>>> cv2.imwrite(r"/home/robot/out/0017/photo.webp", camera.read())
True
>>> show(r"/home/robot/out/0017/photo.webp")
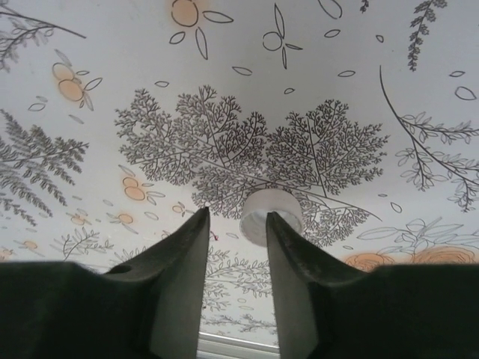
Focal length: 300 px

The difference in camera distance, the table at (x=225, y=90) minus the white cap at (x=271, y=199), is -2.9 cm.
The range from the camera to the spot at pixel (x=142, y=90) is 12.1 cm.
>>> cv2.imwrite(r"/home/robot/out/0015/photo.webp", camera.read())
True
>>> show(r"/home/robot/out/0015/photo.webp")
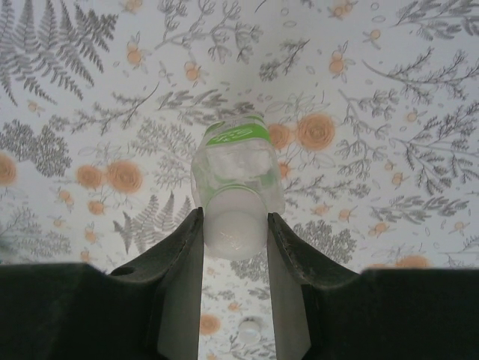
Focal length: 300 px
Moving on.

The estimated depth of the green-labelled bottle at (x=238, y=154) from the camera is 17.5 cm.
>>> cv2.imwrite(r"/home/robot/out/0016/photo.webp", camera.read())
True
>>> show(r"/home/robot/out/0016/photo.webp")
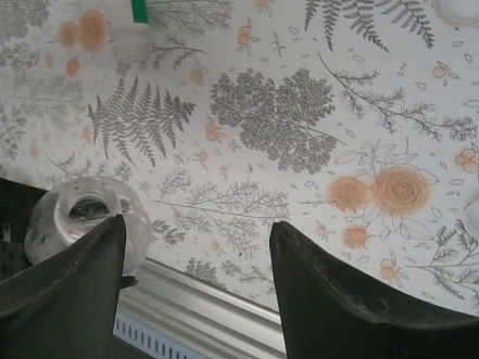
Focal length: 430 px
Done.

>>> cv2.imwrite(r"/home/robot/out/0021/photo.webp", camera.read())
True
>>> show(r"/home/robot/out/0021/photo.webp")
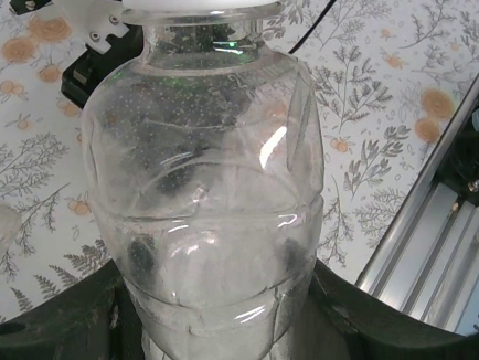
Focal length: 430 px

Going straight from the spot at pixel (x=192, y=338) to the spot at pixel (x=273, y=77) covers 5.6 cm.
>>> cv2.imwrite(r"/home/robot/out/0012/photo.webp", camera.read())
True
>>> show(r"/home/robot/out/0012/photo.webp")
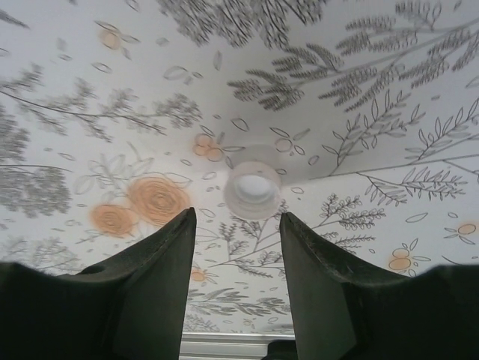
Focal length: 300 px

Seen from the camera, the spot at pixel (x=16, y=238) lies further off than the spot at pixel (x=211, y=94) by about 8.3 cm.
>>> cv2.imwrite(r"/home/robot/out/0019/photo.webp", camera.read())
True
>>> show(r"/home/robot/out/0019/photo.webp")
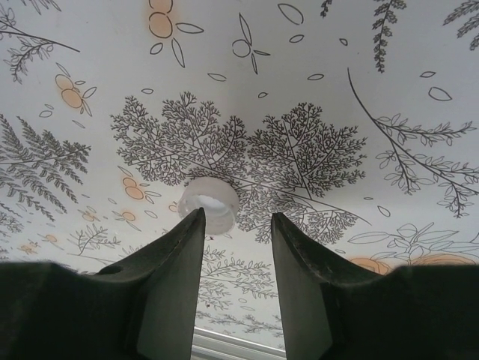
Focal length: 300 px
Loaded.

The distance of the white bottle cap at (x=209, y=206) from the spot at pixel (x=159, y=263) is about 8.1 cm.
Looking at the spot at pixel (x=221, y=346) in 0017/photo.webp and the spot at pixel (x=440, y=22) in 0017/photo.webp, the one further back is the spot at pixel (x=221, y=346) in 0017/photo.webp.
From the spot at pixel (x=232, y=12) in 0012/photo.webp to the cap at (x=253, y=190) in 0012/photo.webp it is 8.9 cm.
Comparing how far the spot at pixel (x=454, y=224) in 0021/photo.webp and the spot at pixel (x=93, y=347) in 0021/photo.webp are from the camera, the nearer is the spot at pixel (x=93, y=347) in 0021/photo.webp.
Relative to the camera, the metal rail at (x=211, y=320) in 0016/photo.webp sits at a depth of 47.5 cm.
